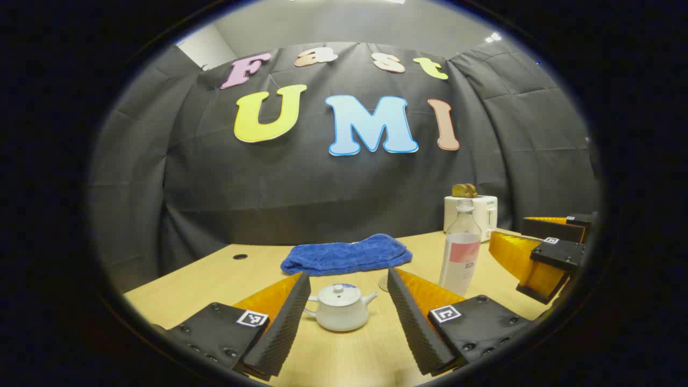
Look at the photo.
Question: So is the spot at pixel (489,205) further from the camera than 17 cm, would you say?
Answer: yes

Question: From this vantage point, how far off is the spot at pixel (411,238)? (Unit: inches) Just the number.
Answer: 25.0

